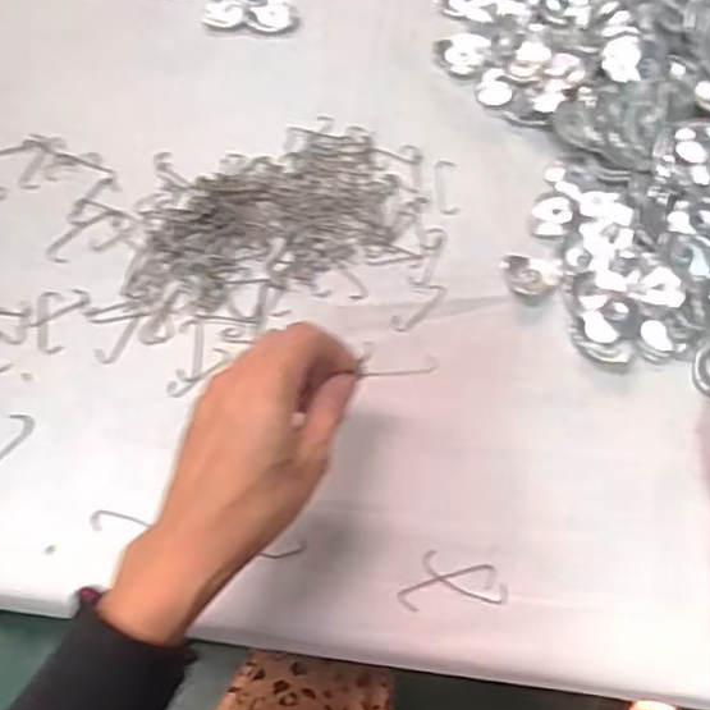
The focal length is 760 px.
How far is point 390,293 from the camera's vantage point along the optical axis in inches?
19.25

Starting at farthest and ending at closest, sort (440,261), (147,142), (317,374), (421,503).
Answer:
(147,142) > (440,261) > (421,503) > (317,374)

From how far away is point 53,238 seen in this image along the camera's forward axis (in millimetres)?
513

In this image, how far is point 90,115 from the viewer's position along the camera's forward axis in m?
0.554

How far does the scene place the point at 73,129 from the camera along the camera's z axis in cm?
54.9

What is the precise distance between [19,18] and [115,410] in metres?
0.321

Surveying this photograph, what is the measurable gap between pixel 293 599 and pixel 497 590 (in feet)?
0.370

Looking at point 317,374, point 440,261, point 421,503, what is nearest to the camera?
point 317,374

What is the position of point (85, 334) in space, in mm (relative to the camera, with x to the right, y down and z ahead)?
(-168, -12, 487)

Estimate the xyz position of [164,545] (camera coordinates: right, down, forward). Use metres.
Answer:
(-0.078, 0.078, 0.312)

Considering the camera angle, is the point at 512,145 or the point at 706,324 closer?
the point at 706,324

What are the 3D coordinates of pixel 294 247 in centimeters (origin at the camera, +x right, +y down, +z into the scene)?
(-3.9, -7.0, 50.6)

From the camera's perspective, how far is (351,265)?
49.9cm

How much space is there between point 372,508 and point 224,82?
327mm

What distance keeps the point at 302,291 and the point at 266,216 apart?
0.199 ft

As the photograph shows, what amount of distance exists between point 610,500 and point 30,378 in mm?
358

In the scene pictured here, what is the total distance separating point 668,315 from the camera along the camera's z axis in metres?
0.464

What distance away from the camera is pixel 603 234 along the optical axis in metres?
0.495

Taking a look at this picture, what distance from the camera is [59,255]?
1.669 feet

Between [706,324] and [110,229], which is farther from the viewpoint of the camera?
[110,229]

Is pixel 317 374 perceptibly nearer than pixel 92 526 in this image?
Yes

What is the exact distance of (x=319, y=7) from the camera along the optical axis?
591mm

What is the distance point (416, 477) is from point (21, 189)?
1.081 feet
